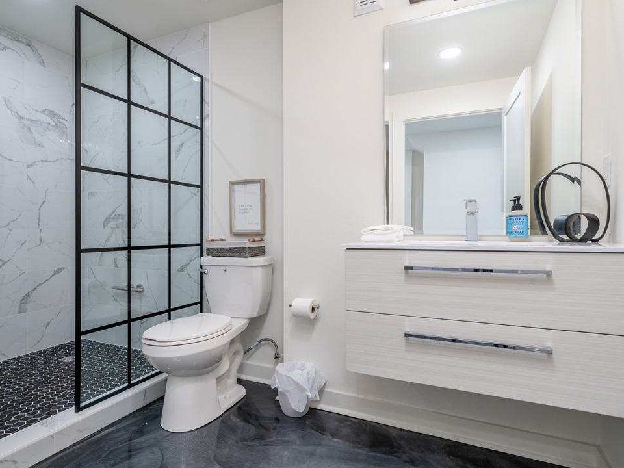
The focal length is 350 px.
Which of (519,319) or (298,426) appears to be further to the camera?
(298,426)

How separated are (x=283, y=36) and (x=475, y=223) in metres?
1.55

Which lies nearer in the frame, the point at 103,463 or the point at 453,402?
the point at 103,463

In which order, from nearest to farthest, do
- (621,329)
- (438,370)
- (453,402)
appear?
1. (621,329)
2. (438,370)
3. (453,402)

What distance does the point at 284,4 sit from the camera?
6.68ft

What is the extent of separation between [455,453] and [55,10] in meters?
3.39

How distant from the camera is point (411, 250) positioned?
1.46m

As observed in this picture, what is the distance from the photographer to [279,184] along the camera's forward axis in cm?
225

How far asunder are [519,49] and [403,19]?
1.80 feet

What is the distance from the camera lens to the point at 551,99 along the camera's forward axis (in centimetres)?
161

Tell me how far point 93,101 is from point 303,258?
1349 mm

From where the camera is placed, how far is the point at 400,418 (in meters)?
1.79

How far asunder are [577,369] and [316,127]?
1.54 metres

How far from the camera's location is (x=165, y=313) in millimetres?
2140

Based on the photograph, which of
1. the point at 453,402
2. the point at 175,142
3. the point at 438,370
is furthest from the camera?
the point at 175,142

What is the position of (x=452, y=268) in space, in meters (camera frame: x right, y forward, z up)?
(0.53, 1.39, -0.13)

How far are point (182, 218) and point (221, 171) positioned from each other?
1.37 ft

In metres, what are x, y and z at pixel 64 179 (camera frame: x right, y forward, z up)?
(-2.04, 2.78, 0.45)

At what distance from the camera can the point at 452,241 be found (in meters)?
1.71

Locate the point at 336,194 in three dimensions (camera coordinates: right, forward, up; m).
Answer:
(0.13, 1.94, 0.21)

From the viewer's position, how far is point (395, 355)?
1.48 meters

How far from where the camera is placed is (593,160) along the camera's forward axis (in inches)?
60.4
